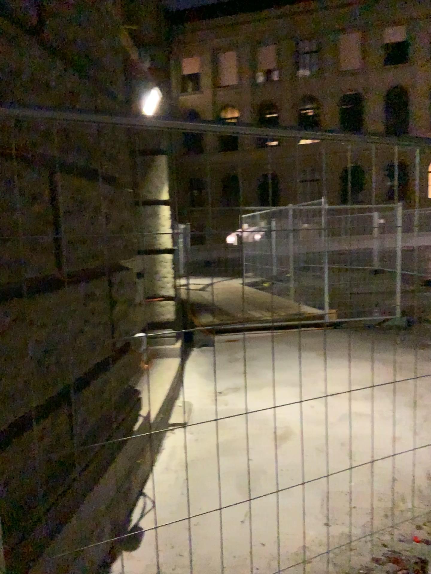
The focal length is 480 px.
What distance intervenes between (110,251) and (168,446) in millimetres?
1557

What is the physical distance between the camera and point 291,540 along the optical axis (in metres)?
2.50

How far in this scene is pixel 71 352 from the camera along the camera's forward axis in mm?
2125

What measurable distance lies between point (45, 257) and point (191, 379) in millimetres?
2636

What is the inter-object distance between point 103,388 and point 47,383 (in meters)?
0.56

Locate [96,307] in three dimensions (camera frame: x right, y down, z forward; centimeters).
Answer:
(-61, 14, 246)

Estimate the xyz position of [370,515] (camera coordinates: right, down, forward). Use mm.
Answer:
(873, 1318, 2682)

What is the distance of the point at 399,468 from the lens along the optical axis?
3.02m

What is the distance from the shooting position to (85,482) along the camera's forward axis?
2074mm

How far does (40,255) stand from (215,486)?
1855 millimetres

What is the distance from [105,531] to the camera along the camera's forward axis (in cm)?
216

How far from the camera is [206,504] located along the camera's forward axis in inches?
110

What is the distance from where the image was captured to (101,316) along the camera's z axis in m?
2.52

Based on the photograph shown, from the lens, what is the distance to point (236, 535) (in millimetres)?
2520

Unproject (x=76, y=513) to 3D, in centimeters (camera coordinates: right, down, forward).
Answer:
(-59, 100, 205)

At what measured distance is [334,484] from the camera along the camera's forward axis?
298 centimetres
